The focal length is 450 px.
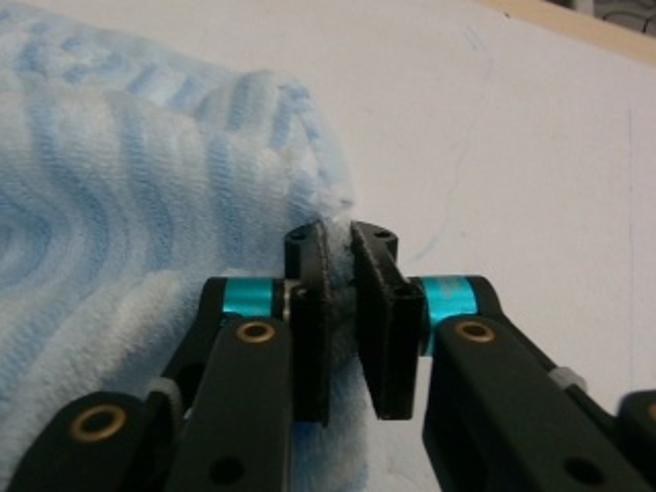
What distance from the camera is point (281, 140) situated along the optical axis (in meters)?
0.123

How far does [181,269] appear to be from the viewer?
0.108 meters

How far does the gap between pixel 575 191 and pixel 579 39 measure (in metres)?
0.121

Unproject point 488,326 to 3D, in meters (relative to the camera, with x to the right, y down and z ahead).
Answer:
(0.025, 0.013, 0.071)

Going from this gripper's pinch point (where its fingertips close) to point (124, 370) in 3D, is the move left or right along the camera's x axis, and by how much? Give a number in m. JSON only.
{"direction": "left", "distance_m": 0.041}

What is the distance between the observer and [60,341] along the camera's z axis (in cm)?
8.8

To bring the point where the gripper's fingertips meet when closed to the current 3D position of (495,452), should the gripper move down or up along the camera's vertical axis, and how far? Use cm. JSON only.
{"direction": "down", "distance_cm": 1.8}

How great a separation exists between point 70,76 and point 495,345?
145 mm

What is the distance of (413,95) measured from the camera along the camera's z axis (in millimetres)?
211

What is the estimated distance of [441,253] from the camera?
0.165 m

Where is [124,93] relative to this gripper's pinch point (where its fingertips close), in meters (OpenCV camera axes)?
(-0.053, -0.047, 0.001)

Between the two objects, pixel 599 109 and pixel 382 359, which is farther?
pixel 599 109

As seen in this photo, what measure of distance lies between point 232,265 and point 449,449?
0.068 m

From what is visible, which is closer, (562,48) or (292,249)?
(292,249)

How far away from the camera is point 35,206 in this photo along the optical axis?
0.102 metres

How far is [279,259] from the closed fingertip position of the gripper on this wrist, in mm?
12

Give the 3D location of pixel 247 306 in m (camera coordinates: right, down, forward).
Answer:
(-0.015, 0.011, 0.080)

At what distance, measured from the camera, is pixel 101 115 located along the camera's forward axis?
0.331 ft

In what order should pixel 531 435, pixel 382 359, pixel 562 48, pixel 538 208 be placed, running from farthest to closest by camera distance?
pixel 562 48, pixel 538 208, pixel 382 359, pixel 531 435

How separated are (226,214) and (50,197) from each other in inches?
1.67

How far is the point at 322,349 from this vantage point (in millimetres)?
77

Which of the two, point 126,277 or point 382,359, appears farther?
point 126,277

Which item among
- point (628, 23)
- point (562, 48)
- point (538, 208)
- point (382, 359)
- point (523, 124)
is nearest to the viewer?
point (382, 359)

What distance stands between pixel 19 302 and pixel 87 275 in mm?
15

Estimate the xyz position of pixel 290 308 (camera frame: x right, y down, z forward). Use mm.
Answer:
(-7, 11, 79)

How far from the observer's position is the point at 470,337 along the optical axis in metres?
0.069
